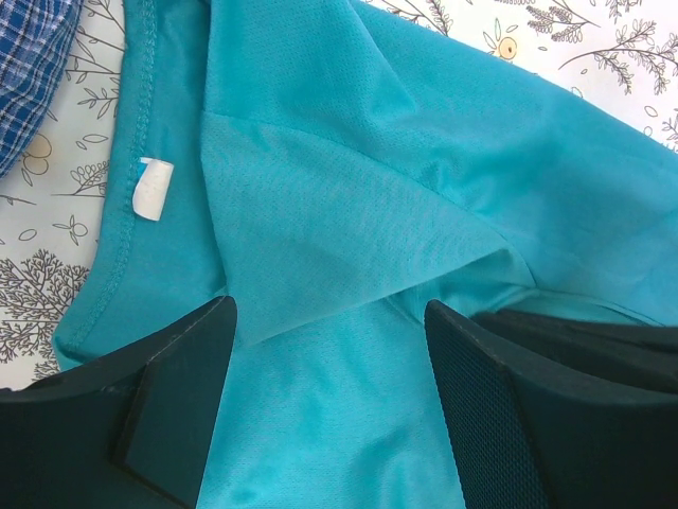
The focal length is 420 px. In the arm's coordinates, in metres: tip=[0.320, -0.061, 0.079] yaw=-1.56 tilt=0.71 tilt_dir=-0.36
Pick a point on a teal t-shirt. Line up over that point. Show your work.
Teal t-shirt: pixel (373, 169)
Spot straight below the gripper: (298, 276)
Gap right in the image ≈ 0.034 m
Gap up in the image ≈ 0.049 m
Image right, in the arm's axes = (cos(yaw), sin(yaw)) = (cos(-1.56), sin(-1.56)) = (0.011, -1.000)
Image up, in the arm's axes = (-sin(yaw), cos(yaw)) = (1.000, 0.011)
Move = gap right × image right + gap up × image up = 0.034 × (0.011, -1.000) + 0.049 × (1.000, 0.011) = (0.049, -0.033) m
Target = tip + move = (0.320, -0.061) + (0.049, -0.033) = (0.369, -0.094) m
Distance to move = √(0.049² + (-0.033)²) = 0.059 m
Lined up already (within 0.02 m)? 0.059 ≥ 0.02, so no
